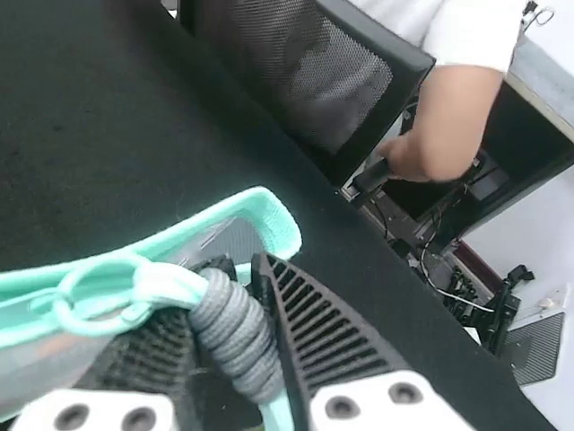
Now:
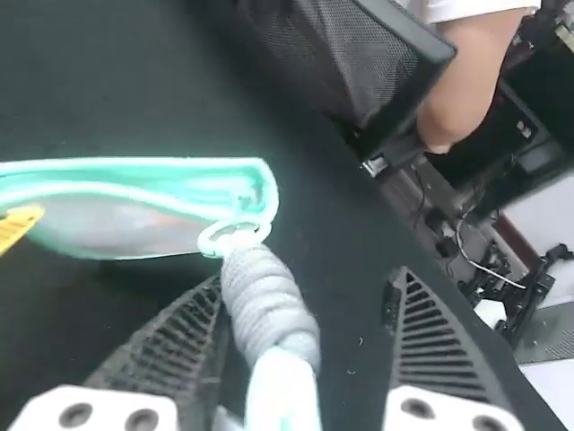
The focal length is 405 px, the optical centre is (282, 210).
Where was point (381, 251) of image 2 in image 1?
[365, 285]
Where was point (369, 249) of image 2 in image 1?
[352, 283]
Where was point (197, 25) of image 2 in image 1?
[142, 57]
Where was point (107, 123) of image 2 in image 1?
[35, 159]
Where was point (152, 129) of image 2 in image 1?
[91, 164]
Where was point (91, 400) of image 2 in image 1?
on the gripper
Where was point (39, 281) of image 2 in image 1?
out of view
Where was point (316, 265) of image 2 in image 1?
hidden
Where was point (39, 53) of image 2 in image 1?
out of view
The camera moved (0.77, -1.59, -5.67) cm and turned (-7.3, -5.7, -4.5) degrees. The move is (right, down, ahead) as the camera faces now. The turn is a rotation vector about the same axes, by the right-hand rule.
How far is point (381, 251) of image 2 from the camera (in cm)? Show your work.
Match in image 1: (365, 285)
Lens distortion: small
With the camera's turn undone = (365, 285) rotated by (7.3, 5.7, 4.5) degrees = (402, 242)
Parallax in x = 402 − 381 = 21 px
Pixels from centre = 402 − 282 = 120 px
Depth = (focal length × move right − pixels from centre × move ahead) / parallax = (405 × 0.77 − 120 × (-5.67)) / 21 = (311.85 − (-680.4)) / 21 = 992.25 / 21 = 47.2 cm
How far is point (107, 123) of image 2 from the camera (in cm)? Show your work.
Match in image 1: (35, 159)
Lens distortion: small
With the camera's turn undone = (35, 159) rotated by (7.3, 5.7, 4.5) degrees = (88, 92)
Parallax in y = 92 − 123 = -31 px
Pixels from centre = 92 − 210 = -118 px
Depth = (focal length × move down − pixels from centre × move ahead) / parallax = (405 × (-1.59) − (-118) × (-5.67)) / (-31) = (-643.95 − 669.06) / (-31) = -1313.01 / (-31) = 42.4 cm
